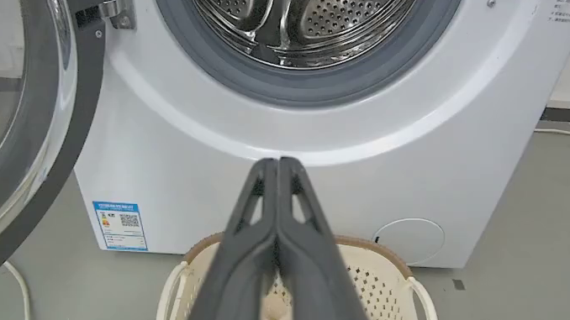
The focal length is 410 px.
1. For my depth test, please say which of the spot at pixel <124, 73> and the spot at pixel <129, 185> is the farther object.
the spot at pixel <129, 185>
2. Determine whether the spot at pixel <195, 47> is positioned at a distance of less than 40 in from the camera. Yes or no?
yes
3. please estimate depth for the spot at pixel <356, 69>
19.6 in
